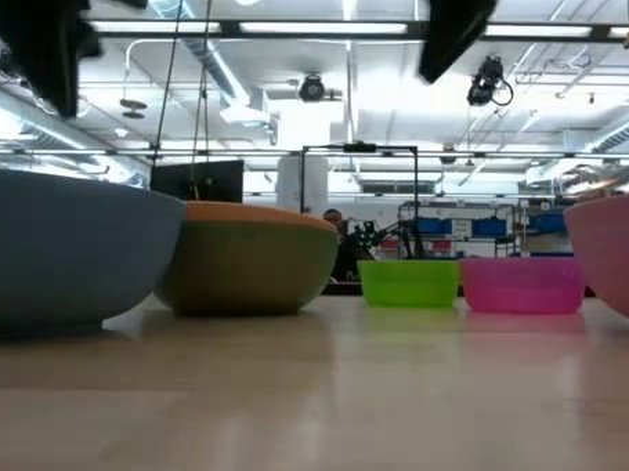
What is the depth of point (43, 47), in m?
0.319
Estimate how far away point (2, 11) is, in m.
0.303
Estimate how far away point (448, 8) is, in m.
0.413
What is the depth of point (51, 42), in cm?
32.0
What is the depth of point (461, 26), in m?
0.409
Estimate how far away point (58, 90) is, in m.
0.328
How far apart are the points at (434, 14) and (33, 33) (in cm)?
31.8
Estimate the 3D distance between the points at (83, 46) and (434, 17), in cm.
30.4
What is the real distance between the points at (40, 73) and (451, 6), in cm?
33.6
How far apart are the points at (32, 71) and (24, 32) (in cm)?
2.6
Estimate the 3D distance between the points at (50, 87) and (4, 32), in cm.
4.1
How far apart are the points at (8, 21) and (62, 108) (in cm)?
6.8
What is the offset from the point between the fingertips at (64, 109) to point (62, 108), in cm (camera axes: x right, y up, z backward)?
-0.8, 0.4, -1.1
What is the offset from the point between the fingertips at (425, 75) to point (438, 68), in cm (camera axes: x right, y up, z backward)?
1.6, 1.1, -1.1
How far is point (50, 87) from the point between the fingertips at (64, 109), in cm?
2.3
